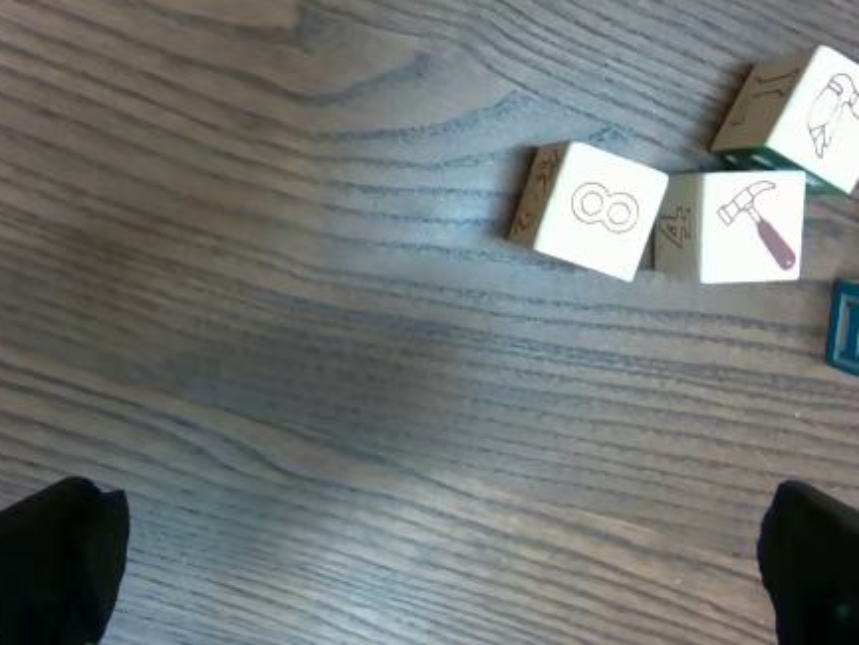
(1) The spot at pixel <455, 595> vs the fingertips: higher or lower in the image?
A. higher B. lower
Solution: B
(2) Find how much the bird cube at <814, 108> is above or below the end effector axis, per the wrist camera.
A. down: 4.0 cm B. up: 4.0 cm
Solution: B
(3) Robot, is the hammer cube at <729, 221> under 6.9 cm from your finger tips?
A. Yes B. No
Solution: B
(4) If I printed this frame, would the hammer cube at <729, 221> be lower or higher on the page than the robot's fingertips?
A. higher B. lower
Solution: A
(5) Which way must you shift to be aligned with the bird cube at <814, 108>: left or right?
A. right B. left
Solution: A
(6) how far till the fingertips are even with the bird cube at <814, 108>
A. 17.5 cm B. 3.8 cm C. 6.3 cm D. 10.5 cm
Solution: D
